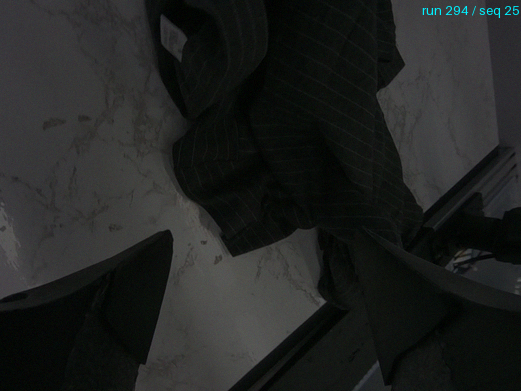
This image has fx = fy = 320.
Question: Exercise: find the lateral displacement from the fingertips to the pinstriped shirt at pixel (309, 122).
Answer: 3.8 centimeters right

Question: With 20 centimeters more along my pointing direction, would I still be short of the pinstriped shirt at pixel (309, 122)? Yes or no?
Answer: no

